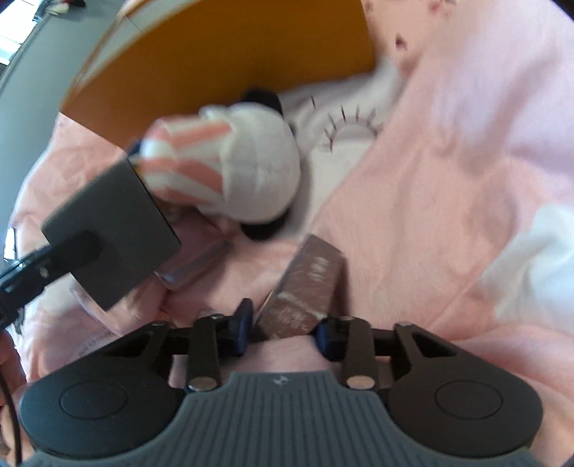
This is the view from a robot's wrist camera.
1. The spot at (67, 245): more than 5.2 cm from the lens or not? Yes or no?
Yes.
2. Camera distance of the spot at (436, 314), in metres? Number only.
0.14
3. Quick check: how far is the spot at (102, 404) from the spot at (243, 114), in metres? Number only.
0.16
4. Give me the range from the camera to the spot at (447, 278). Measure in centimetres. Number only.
14
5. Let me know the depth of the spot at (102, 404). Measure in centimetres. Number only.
4
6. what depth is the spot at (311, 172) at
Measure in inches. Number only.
8
